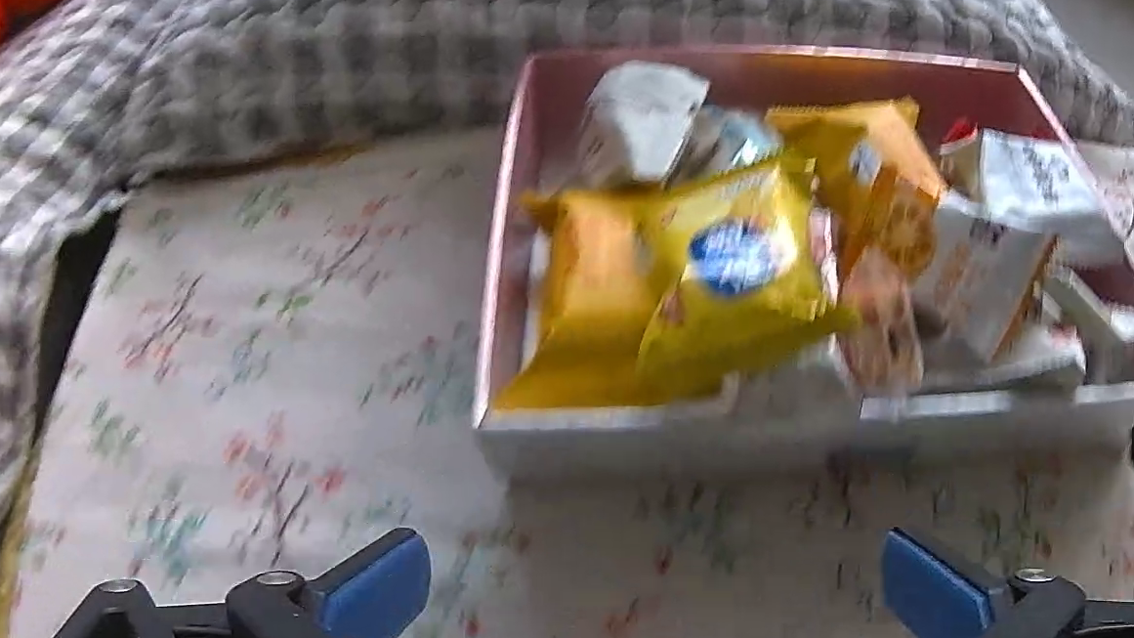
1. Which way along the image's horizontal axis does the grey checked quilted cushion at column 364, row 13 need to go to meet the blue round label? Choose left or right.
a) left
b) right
b)
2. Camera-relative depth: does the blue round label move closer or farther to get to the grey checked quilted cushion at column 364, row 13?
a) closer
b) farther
b)
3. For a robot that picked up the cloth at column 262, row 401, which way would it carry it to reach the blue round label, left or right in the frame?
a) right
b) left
a)
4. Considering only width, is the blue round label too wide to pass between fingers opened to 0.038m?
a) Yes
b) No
b)
